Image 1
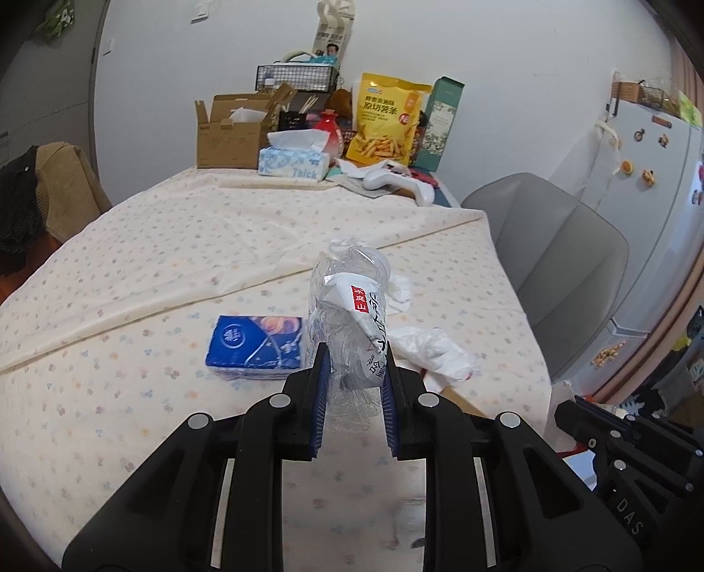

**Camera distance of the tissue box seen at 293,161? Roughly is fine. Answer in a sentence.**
The distance from the camera to the tissue box seen at 293,161 is 50 cm.

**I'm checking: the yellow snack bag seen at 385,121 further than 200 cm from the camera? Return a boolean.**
false

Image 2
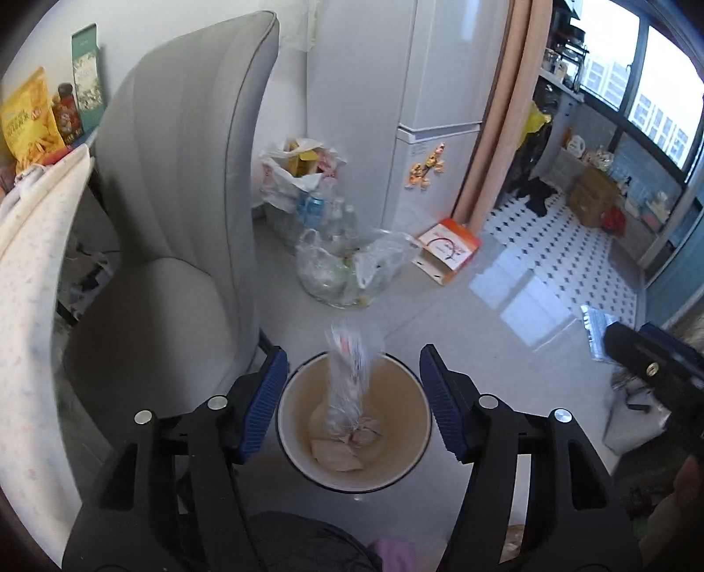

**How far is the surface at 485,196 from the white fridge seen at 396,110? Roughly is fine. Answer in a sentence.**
A string stretched from the surface at 485,196 to the white fridge seen at 396,110 would measure 58 cm.

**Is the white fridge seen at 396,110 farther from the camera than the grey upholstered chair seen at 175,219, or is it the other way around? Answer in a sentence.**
Comparing how far the white fridge seen at 396,110 and the grey upholstered chair seen at 175,219 are from the camera, the farther is the white fridge.

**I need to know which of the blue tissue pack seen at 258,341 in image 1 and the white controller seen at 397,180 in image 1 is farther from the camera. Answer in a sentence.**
Of the blue tissue pack seen at 258,341 in image 1 and the white controller seen at 397,180 in image 1, the one sitting further away is the white controller.

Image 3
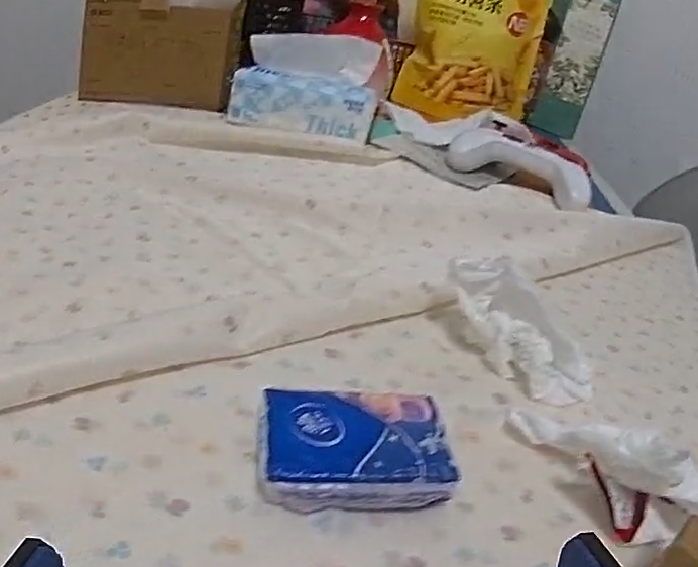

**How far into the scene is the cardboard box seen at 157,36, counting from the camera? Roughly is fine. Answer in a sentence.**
The cardboard box seen at 157,36 sits 60 cm from the camera.

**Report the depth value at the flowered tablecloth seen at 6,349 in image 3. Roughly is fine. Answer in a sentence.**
Looking through the camera, the flowered tablecloth seen at 6,349 in image 3 is about 24 cm away.

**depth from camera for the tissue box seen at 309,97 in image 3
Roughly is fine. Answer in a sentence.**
The tissue box seen at 309,97 in image 3 lies at roughly 59 cm from the camera.

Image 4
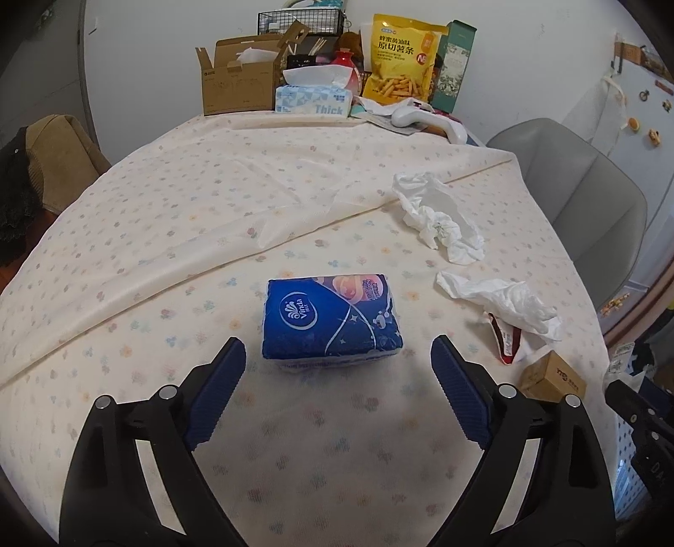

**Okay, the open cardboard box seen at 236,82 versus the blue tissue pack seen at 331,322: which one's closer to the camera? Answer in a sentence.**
Of the open cardboard box seen at 236,82 and the blue tissue pack seen at 331,322, the camera is closer to the blue tissue pack.

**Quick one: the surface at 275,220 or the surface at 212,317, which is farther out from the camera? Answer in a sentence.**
Of the surface at 212,317 and the surface at 275,220, the one farther from the camera is the surface at 275,220.

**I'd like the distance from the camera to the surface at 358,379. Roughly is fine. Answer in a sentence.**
In camera coordinates, the surface at 358,379 has a depth of 14 cm.

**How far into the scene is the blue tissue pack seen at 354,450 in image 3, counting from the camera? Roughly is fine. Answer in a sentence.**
The scene depth at the blue tissue pack seen at 354,450 in image 3 is 23 cm.

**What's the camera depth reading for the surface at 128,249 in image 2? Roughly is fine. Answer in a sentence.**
The surface at 128,249 in image 2 is at a depth of 48 cm.

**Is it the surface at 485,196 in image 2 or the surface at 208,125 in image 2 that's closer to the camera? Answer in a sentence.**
The surface at 485,196 in image 2 and the surface at 208,125 in image 2 differ in depth, and the closer of them is the surface at 208,125 in image 2.

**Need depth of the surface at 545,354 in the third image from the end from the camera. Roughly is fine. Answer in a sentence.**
By my estimate, the surface at 545,354 in the third image from the end is 91 cm from the camera.

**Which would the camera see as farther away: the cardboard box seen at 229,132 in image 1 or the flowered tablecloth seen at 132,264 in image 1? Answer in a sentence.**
Of the cardboard box seen at 229,132 in image 1 and the flowered tablecloth seen at 132,264 in image 1, the one with the larger depth is the cardboard box.

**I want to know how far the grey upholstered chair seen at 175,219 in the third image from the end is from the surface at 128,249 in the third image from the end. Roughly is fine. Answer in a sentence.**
The segment joining the grey upholstered chair seen at 175,219 in the third image from the end and the surface at 128,249 in the third image from the end has a length of 19 cm.

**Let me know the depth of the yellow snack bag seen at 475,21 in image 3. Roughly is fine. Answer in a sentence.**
The yellow snack bag seen at 475,21 in image 3 is at a depth of 80 cm.

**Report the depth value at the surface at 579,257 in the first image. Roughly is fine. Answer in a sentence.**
The surface at 579,257 in the first image has a depth from the camera of 45 cm.

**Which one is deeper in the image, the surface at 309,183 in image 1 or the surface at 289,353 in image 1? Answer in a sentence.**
Depth comparison of the surface at 289,353 in image 1 and the surface at 309,183 in image 1: the farther is the surface at 309,183 in image 1.

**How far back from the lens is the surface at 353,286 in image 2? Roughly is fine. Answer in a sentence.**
From where the picture was taken, the surface at 353,286 in image 2 is about 91 cm away.

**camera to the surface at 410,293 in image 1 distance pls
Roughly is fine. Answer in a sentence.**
In camera coordinates, the surface at 410,293 in image 1 has a depth of 30 cm.

